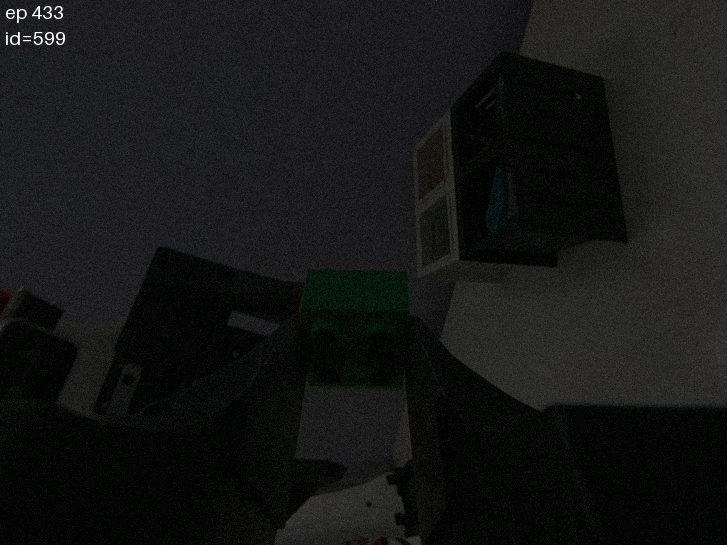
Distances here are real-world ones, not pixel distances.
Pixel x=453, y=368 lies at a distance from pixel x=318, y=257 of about 25.0 inches.
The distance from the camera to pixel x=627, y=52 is 17.7 inches.
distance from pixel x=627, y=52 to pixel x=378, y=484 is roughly 22.0 inches
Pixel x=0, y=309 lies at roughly 8.0 inches from the camera.
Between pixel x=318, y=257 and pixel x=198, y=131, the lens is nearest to pixel x=198, y=131.
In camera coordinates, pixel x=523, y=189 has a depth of 15.9 inches.
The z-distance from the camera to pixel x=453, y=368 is 3.8 inches.
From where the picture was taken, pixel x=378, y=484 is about 21.9 inches away.
